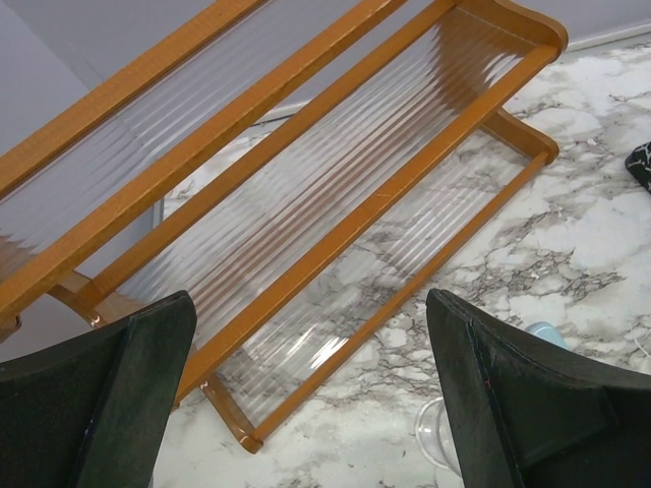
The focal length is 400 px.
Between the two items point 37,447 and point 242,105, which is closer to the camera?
point 37,447

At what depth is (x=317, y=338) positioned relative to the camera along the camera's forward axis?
46.5 centimetres

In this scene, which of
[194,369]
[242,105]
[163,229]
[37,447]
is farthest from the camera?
[163,229]

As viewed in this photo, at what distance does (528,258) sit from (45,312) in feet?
1.709

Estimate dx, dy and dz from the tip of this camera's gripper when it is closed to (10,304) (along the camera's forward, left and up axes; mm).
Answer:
(54, 157, -10)

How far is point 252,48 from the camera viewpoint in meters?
0.287

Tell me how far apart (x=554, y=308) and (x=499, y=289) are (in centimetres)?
5.9

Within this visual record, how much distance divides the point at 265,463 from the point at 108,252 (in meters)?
0.270

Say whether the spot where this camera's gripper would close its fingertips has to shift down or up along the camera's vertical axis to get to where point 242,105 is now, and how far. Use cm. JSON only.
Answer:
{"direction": "up", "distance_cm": 10.5}

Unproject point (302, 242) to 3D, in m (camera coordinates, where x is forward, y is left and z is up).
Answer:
(0.519, 0.035, 0.009)

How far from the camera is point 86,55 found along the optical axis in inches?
19.83

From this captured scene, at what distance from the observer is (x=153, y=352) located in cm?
11.3

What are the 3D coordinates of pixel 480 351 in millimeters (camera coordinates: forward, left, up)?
(100, -38, -26)

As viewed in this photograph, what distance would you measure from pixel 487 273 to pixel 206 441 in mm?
369

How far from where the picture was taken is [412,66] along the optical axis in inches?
21.11

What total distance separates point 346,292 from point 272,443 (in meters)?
0.186

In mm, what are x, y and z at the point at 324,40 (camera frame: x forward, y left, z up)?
(243, 3, 128)

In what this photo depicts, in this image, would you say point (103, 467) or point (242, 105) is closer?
point (103, 467)

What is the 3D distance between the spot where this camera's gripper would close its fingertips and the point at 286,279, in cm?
18.2

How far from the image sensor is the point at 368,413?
1.384 feet

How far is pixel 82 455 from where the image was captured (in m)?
0.081

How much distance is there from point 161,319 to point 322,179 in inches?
17.91

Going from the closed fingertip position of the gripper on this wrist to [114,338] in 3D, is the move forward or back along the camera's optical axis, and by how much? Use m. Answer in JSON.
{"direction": "back", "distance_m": 0.054}

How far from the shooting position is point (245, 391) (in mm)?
454

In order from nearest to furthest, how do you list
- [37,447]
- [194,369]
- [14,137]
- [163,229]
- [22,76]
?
[37,447] → [194,369] → [163,229] → [14,137] → [22,76]

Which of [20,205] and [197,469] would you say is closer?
[20,205]

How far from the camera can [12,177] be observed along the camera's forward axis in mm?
247
